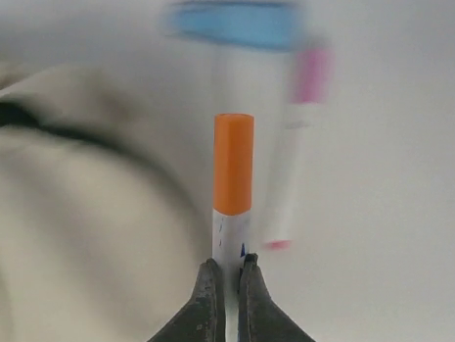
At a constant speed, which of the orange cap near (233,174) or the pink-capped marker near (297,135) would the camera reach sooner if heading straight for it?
the orange cap
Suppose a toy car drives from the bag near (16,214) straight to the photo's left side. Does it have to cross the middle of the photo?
no
